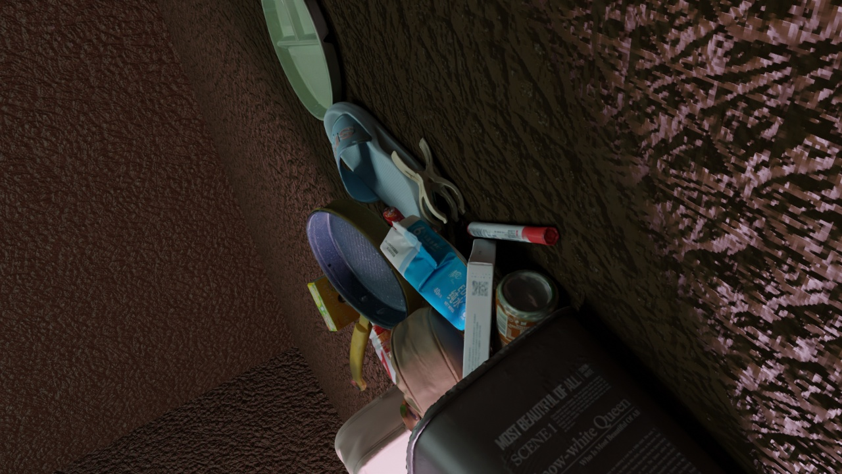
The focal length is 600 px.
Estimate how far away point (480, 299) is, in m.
0.594
